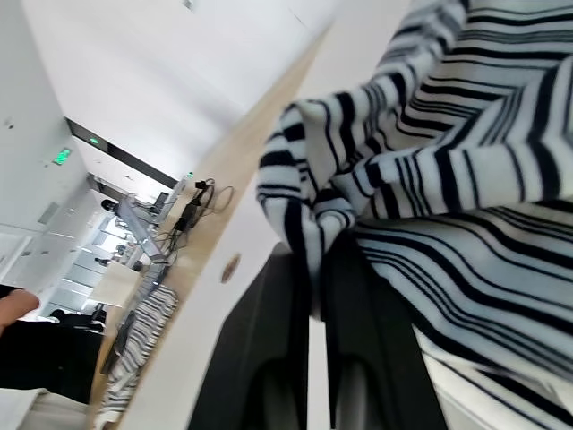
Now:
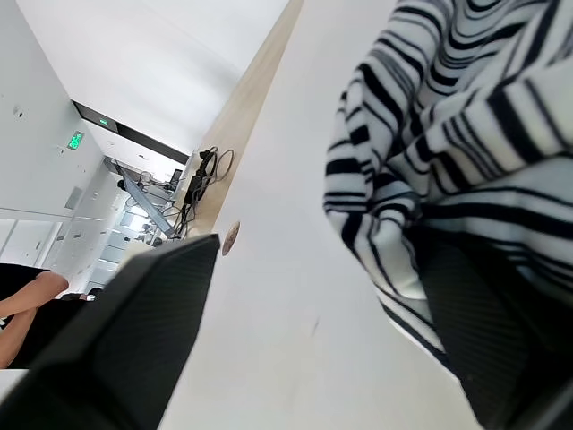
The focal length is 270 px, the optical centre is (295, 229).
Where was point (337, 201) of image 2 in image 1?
moved
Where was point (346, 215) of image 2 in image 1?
moved
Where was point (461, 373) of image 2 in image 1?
on the gripper
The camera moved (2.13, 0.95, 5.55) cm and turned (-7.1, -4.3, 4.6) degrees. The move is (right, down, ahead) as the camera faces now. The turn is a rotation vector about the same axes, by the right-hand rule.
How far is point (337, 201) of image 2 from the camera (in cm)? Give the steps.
Match in image 1: it moved, so can't triangulate
Depth ≈ 8.4 cm
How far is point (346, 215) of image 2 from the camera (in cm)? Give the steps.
Match in image 1: it moved, so can't triangulate
Depth ≈ 8.2 cm
